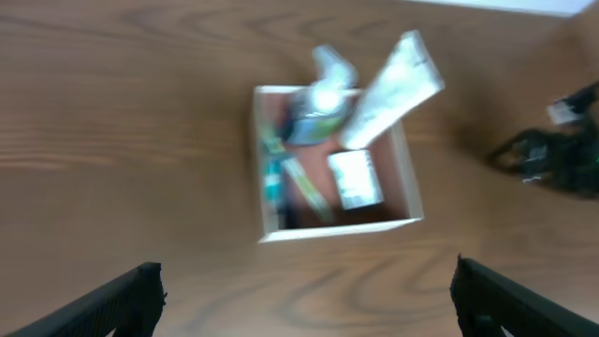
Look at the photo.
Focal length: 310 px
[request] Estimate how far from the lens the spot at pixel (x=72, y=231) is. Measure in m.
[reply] 0.370 m
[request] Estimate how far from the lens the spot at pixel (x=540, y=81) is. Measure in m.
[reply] 0.669 m
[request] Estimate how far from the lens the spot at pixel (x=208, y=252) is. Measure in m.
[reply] 0.397 m
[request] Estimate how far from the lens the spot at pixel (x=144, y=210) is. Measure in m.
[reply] 0.397 m
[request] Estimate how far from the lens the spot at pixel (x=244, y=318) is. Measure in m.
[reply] 0.379 m
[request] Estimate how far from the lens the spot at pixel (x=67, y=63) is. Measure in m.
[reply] 0.443 m
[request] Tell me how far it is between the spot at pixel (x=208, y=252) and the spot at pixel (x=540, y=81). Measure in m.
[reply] 0.770 m
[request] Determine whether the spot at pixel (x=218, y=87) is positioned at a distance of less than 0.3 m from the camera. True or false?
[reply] false
